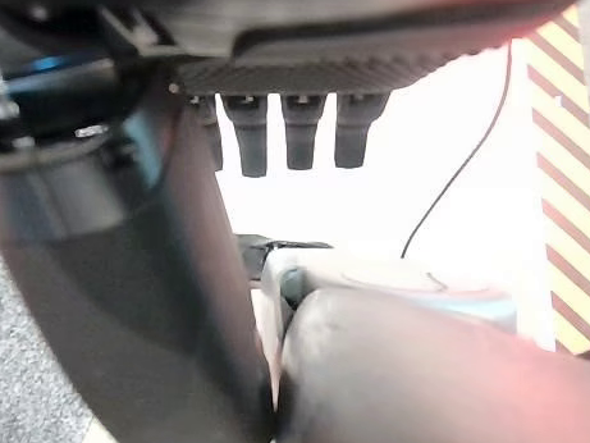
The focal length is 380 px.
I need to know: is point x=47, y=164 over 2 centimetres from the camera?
yes
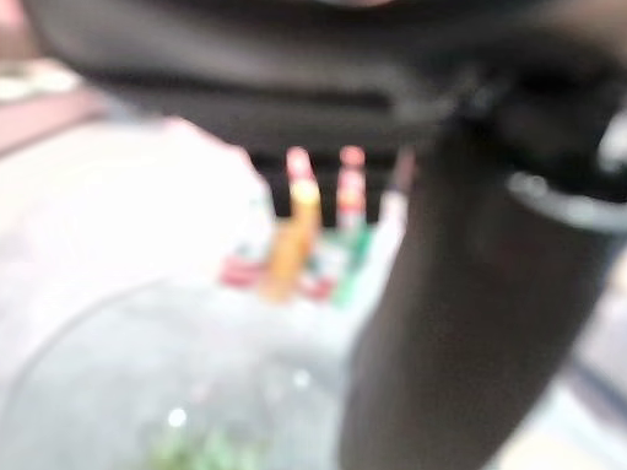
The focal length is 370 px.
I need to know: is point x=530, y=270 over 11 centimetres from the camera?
no
